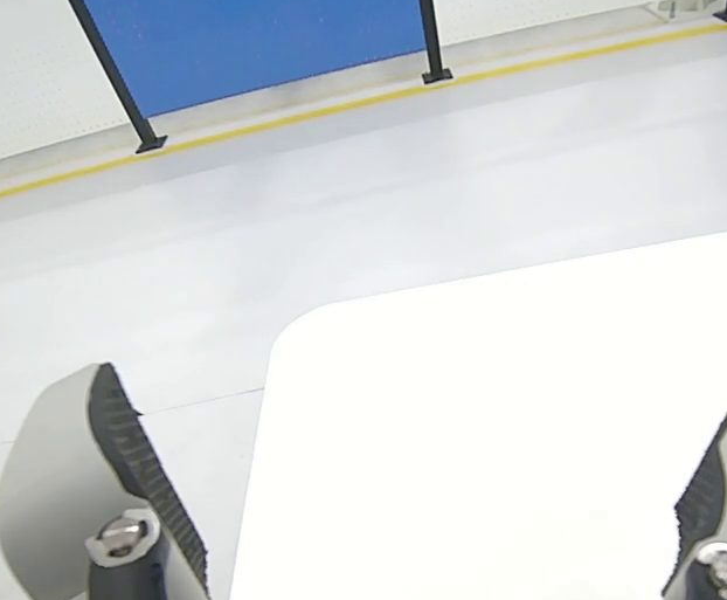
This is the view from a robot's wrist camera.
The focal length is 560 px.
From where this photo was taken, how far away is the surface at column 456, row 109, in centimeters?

around 237.2 centimeters

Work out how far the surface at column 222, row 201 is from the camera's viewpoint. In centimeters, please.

around 219.6 centimeters

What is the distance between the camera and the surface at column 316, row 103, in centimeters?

around 275.5 centimeters

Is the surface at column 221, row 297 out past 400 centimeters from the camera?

no

